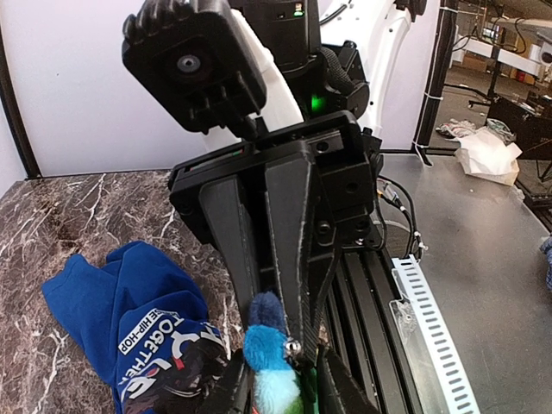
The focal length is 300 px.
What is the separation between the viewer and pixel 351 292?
14.54 inches

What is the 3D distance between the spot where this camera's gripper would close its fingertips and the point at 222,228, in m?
0.06

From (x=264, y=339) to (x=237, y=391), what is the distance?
0.062ft

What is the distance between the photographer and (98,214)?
475mm

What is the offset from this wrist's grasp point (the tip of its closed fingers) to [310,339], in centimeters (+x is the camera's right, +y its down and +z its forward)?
(1.1, -0.7, 0.3)

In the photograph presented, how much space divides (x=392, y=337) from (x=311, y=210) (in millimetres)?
281

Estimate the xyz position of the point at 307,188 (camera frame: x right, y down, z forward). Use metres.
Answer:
(0.014, -0.006, 0.113)

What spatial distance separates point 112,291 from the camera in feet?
0.99

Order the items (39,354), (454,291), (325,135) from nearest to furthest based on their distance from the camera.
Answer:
(325,135)
(39,354)
(454,291)

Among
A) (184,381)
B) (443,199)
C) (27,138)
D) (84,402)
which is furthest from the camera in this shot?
(27,138)

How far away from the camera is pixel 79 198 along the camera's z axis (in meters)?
0.51

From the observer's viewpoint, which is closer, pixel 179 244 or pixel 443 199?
pixel 179 244

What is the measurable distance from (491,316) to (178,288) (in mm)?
420

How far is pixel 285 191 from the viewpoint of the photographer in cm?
11.5

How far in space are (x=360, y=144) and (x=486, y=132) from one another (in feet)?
2.31

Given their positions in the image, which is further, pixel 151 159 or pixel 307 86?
pixel 151 159

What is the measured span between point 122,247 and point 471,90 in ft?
17.05

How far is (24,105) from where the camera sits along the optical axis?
1.714 ft

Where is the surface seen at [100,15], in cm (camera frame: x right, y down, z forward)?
(-34.0, -37.5, 43.5)

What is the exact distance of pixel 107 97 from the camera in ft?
1.78

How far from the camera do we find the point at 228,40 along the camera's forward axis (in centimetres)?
7.8

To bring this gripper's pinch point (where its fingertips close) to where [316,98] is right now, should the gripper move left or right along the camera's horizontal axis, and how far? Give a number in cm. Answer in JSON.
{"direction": "right", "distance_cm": 3.3}

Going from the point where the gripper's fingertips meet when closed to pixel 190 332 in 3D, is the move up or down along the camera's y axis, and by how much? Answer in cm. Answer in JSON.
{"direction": "down", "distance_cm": 6.7}

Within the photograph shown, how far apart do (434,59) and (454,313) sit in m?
0.51

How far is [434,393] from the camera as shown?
0.24 meters

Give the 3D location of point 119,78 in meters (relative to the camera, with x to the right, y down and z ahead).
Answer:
(-0.317, -0.264, 0.522)

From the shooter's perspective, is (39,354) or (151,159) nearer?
(39,354)
